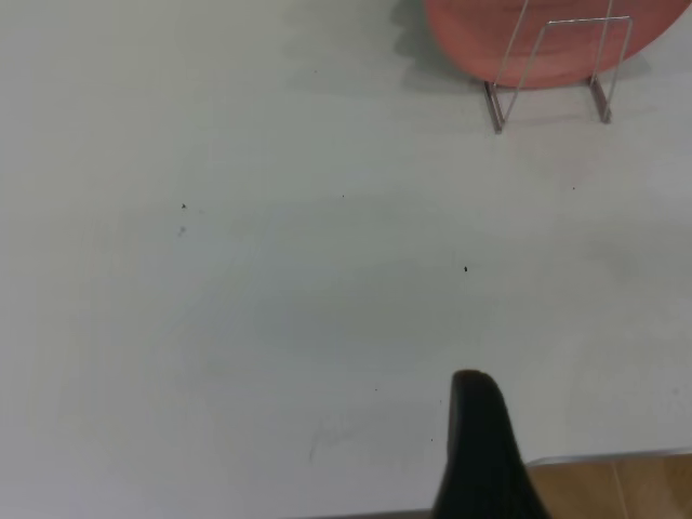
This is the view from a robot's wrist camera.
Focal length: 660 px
Q1. Give a pixel on a wooden floor, and its distance along the optical axis in millimetres. Write "NOT_FOUND" for anything that's not in the picture.
A1. (616, 486), 406 millimetres

Q2. What's the camera's distance to the spot at (287, 129)? Answer in millimetres. Digits only.
A2. 534

Q3. What distance is the spot at (198, 58) from the camera at? Answer in millimetres. Digits only.
A3. 570

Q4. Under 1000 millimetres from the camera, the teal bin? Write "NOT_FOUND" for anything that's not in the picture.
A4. NOT_FOUND

